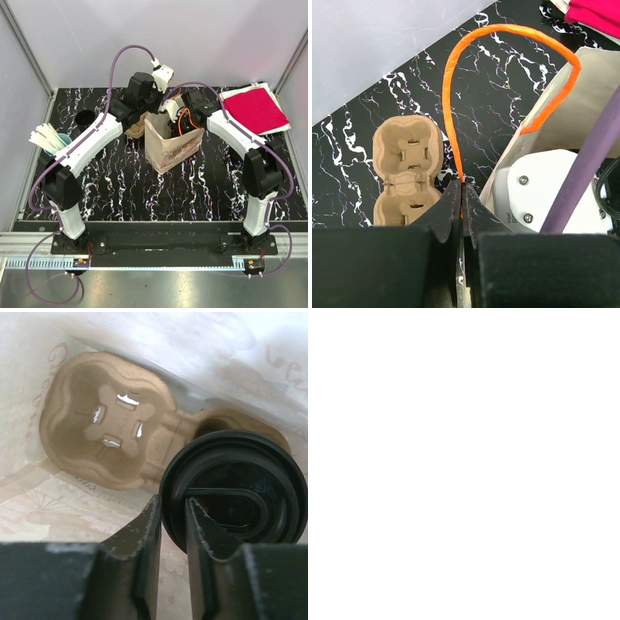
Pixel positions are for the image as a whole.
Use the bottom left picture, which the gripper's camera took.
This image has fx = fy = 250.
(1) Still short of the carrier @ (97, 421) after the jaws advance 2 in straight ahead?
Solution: yes
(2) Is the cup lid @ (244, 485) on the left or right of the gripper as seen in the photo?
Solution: Right, no doubt.
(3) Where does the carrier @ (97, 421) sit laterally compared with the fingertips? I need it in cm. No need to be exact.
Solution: 6 cm left.
